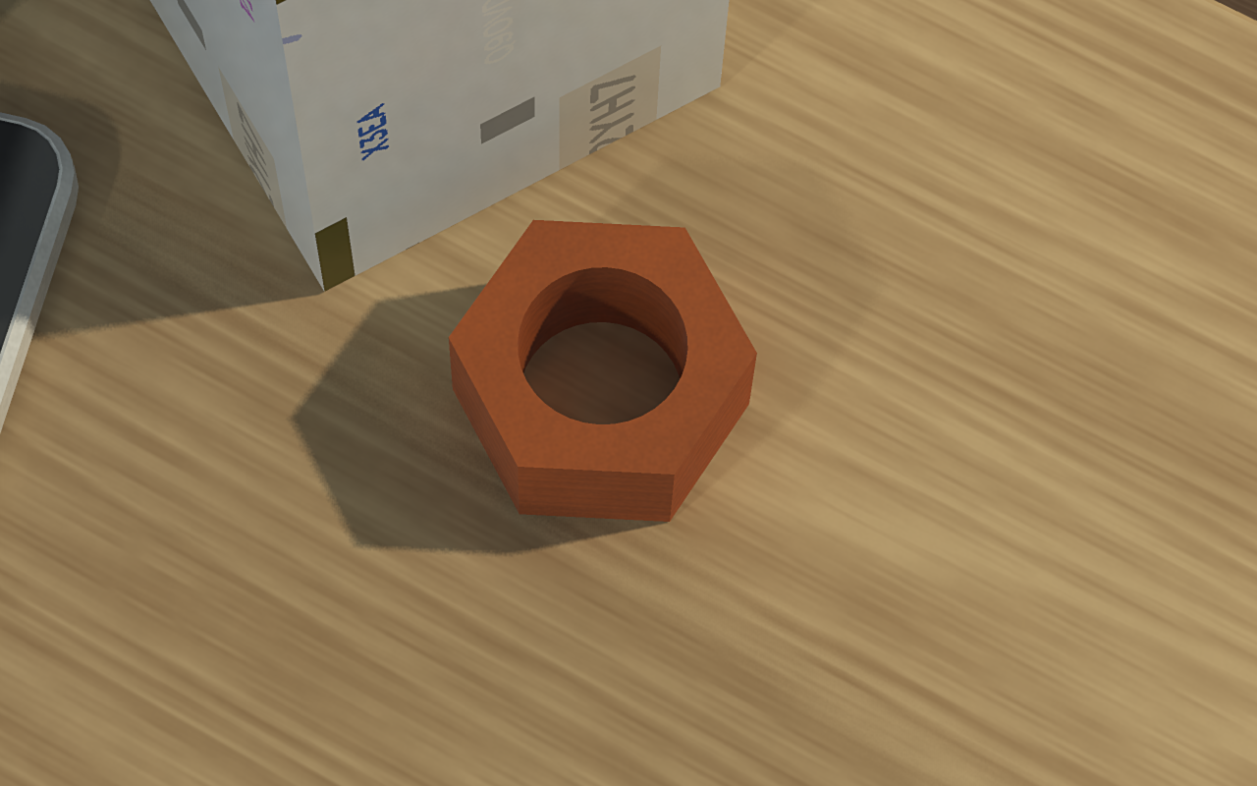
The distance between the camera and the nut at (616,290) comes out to 18.6 inches.
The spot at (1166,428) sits 18.8 inches from the camera.
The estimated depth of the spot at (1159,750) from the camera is 18.1 inches.
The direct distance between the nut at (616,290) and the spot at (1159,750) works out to 4.1 inches.
